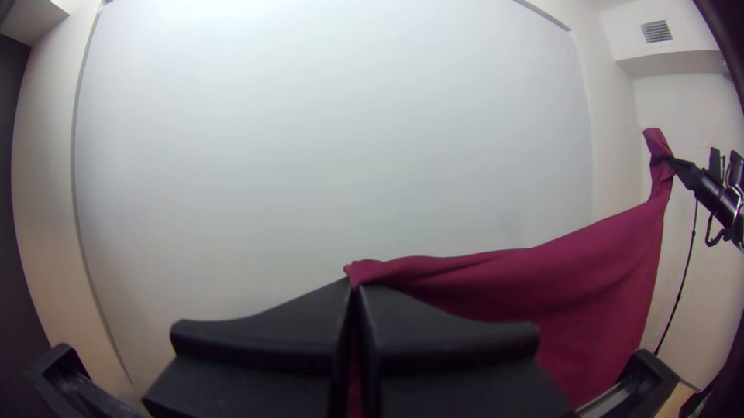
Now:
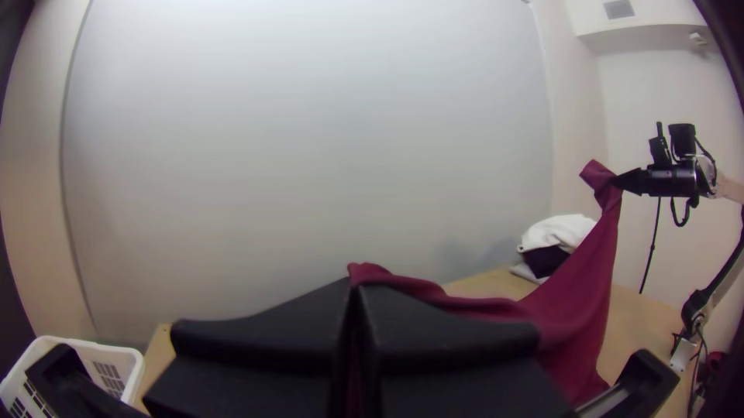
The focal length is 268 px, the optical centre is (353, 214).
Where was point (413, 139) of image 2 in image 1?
[461, 226]
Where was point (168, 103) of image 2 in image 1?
[190, 198]
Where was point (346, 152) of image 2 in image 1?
[390, 250]
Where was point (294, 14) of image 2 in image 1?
[325, 83]
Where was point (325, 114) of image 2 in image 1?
[368, 210]
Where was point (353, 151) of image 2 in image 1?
[398, 248]
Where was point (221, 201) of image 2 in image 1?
[261, 303]
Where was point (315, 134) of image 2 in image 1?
[357, 233]
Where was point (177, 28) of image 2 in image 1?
[187, 103]
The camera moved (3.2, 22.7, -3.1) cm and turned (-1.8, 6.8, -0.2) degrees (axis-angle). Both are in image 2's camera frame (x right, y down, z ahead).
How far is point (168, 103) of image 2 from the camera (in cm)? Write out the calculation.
In image 1: (190, 198)
Lens distortion: too large to triangulate
Estimated depth ~ 51.4 cm
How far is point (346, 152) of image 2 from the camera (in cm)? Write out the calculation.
In image 1: (390, 250)
Lens distortion: small
With the camera's turn undone = (390, 250) rotated by (1.8, -6.8, 0.2) degrees = (358, 241)
Disparity in y = 241 - 152 = 89 px
Pixels from centre = 241 - 214 = 27 px
Depth = (focal length * move down - pixels from centre * move ahead) / disparity = (268 * 22.7 - 27 * (-3.1)) / 89 = (6083.6 - (-83.7)) / 89 = 6167.3 / 89 = 69.3 cm
